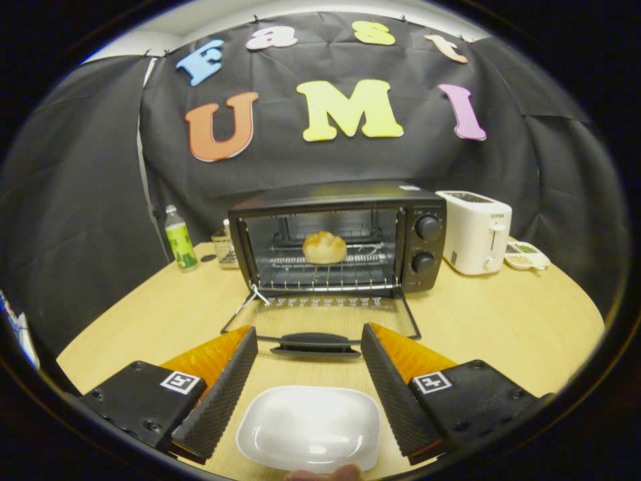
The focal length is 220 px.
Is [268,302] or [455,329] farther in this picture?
[268,302]

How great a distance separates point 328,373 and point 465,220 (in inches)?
14.93

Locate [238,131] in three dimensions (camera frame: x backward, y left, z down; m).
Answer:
(-0.633, 0.287, -0.448)

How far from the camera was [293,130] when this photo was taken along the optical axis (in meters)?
0.635

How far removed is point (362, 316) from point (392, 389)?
0.851 feet

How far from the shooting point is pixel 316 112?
61.3 cm

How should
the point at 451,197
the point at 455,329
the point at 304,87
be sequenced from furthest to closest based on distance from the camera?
the point at 304,87 > the point at 451,197 > the point at 455,329

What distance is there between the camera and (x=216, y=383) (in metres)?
0.067

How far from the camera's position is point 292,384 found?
0.670ft

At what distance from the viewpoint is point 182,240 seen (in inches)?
18.80

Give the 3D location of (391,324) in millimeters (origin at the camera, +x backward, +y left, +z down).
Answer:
(-291, -109, 145)

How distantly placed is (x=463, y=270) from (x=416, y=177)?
42.6 centimetres

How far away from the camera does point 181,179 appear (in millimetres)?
678

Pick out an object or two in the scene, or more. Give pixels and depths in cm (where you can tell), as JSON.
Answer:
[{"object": "toaster oven", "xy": [338, 238]}, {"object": "counter", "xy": [511, 321]}, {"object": "white toaster", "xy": [475, 230], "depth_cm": 33.1}, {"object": "empty white plate", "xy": [309, 428]}, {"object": "green bottle", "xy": [179, 239], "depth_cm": 47.2}]

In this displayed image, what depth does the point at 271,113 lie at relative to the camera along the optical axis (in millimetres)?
614

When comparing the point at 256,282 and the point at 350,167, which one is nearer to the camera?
the point at 256,282

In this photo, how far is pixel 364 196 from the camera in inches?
12.06

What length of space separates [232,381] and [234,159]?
761 millimetres
